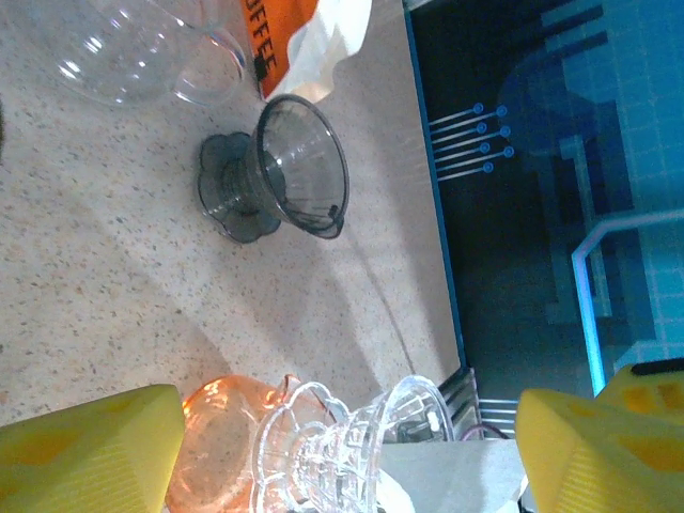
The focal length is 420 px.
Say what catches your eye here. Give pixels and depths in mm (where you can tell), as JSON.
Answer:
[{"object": "server", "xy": [219, 438], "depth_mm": 307}, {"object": "filter", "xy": [460, 475]}, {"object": "dark dripper", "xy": [280, 172], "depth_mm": 359}]

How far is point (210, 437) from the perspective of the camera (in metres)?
0.300

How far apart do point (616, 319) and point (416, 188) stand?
37.9cm

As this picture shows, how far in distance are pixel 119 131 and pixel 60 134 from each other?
1.48 inches

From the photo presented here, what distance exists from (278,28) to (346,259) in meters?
0.246

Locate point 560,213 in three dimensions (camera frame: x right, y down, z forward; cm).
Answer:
(36.6, -7.1, 69.2)

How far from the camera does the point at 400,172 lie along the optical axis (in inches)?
25.56

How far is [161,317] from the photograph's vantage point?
0.937 ft

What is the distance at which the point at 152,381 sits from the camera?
274mm

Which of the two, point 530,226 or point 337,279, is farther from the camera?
point 530,226

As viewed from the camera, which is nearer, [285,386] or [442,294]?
[285,386]

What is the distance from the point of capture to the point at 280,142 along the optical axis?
1.122 ft

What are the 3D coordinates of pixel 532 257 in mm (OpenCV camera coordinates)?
(331, 2, 718)

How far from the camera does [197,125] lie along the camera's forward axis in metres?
0.335

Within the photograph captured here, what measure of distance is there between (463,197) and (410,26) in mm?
351

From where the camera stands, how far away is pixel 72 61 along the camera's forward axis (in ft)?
0.846

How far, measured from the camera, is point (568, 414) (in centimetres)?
7.5

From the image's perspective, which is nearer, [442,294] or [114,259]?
[114,259]
